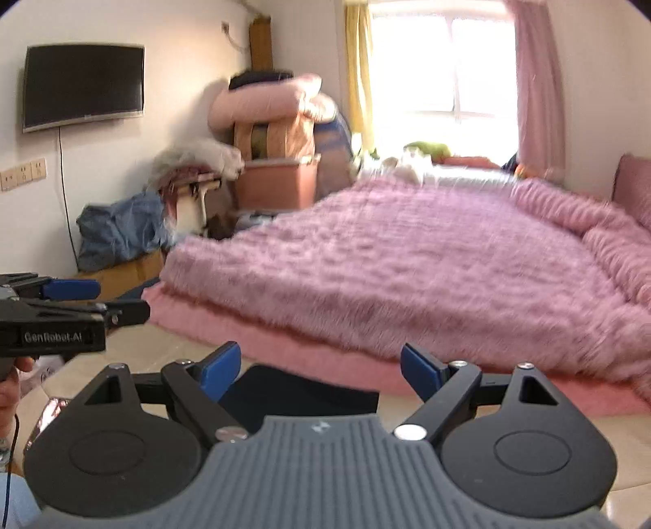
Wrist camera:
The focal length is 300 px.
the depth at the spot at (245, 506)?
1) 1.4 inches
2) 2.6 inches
1) 1.4 inches
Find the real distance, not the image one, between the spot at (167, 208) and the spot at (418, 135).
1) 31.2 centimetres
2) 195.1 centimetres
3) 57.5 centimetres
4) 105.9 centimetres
2) 195.1 centimetres
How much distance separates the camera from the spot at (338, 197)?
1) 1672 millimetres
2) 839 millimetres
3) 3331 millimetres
1) 1672 millimetres
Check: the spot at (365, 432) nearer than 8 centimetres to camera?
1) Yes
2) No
1) Yes
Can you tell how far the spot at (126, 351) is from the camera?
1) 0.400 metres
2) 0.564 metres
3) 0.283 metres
2) 0.564 metres
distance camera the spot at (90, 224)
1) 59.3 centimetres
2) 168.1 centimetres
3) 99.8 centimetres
3) 99.8 centimetres
